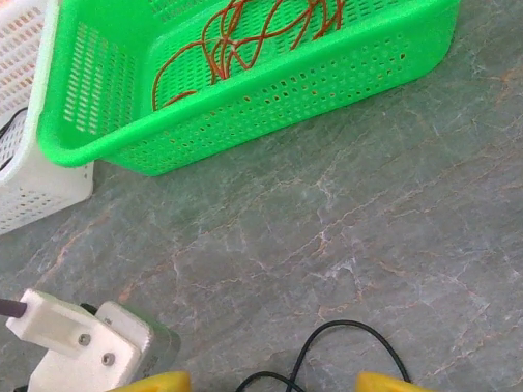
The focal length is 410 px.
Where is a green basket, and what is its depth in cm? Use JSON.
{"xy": [115, 37], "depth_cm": 44.9}
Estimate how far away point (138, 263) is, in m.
0.380
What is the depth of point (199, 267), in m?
0.348
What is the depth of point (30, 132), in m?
0.341
